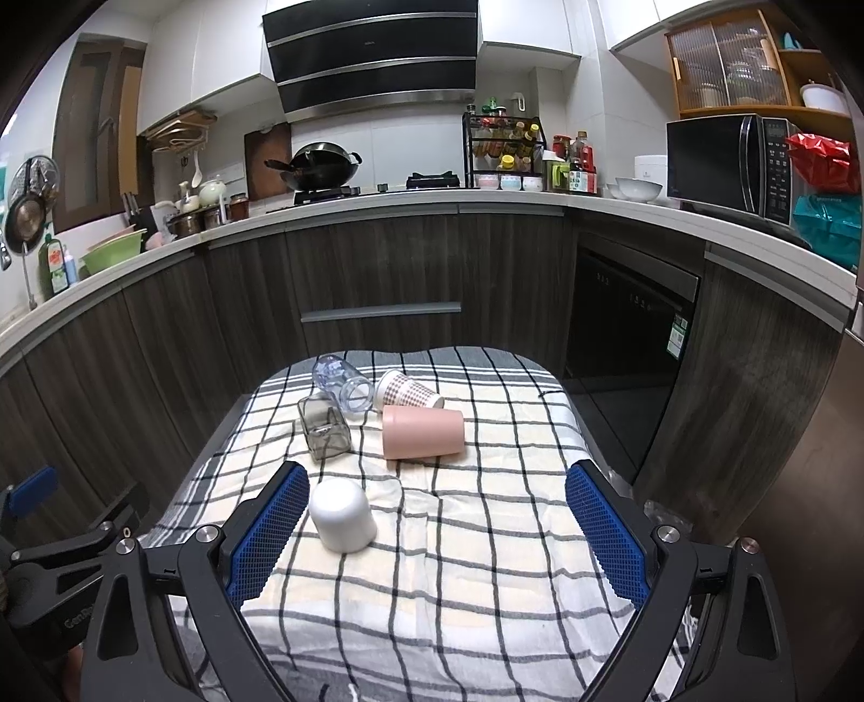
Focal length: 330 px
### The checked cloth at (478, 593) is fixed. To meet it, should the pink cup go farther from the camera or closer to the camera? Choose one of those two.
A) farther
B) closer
B

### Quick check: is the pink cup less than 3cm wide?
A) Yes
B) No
B

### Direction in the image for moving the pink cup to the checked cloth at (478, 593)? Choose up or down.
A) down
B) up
A

